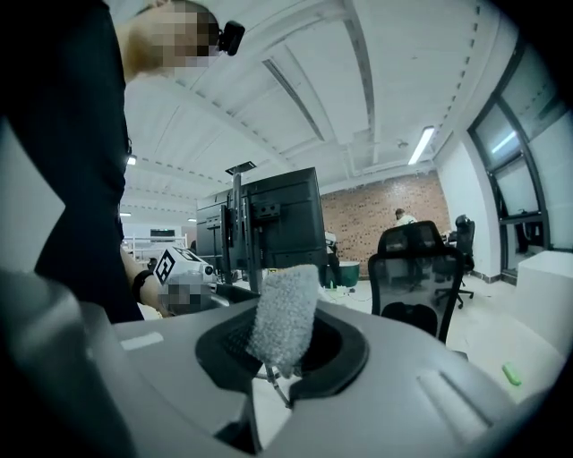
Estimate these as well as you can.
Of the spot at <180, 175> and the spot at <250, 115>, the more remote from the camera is the spot at <180, 175>.
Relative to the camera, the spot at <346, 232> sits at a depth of 341 centimetres.
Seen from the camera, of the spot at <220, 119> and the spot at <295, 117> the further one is the spot at <295, 117>.
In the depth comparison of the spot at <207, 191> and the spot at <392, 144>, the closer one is the spot at <392, 144>.
